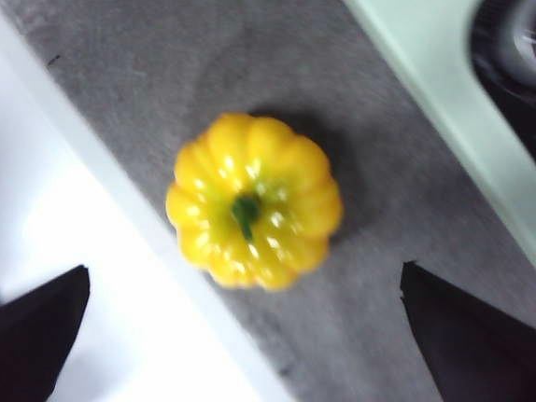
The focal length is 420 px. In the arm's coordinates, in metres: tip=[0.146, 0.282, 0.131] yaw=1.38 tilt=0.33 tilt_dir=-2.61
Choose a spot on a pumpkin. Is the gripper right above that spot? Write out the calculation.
Pumpkin: at (255, 201)
Spot straight below the gripper: (275, 232)
Error right in the picture ≈ -0.009 m
Error up in the picture ≈ 0.013 m
Picture right, in the arm's axes = (cos(yaw), sin(yaw)) = (cos(1.38), sin(1.38)) = (0.190, 0.982)
Picture up, in the arm's axes = (-sin(yaw), cos(yaw)) = (-0.982, 0.190)
Move = error right × picture right + error up × picture up = -0.009 × (0.190, 0.982) + 0.013 × (-0.982, 0.190) = (-0.014, -0.006) m
New position = tip + move = (0.146, 0.282) + (-0.014, -0.006) = (0.132, 0.276) m
Length of the move = √((-0.014)² + (-0.006)²) = 0.015 m
Lined up (within 0.02 m)? 0.015 < 0.02, so yes
